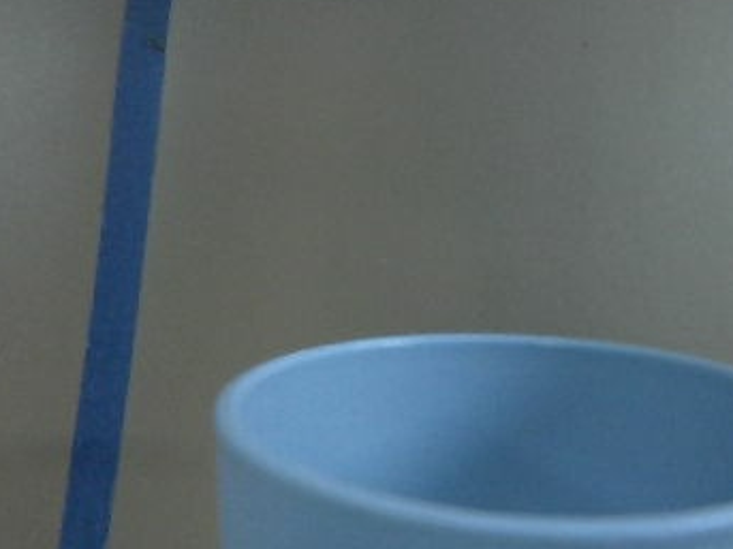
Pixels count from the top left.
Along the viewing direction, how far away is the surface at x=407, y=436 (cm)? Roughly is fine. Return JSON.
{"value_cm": 17}
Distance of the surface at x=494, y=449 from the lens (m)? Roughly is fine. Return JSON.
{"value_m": 0.17}
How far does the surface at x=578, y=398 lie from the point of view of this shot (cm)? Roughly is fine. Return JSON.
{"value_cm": 18}
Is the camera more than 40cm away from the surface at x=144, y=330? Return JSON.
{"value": false}
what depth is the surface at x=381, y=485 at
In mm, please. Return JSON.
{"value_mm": 167}
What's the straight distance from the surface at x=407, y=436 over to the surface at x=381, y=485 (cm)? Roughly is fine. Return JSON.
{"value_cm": 1}
